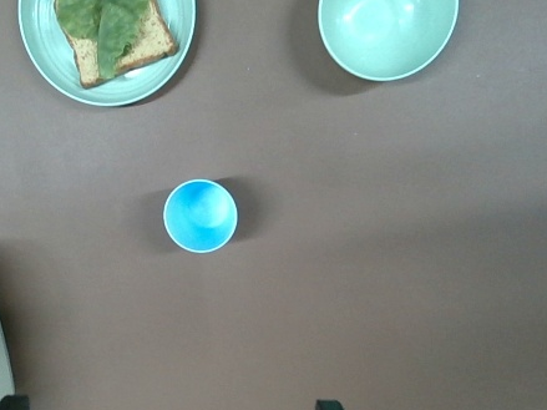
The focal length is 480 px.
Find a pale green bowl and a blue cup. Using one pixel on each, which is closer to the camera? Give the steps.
Pale green bowl: at (389, 4), depth ≈ 50.9 cm
Blue cup: at (201, 213), depth ≈ 58.0 cm
Compare the depths: 50.9 < 58.0
Closer: pale green bowl
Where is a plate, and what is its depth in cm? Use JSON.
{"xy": [51, 54], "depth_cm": 54.9}
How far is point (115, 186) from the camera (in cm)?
58.8
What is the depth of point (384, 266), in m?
0.579
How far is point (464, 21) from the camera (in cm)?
51.9
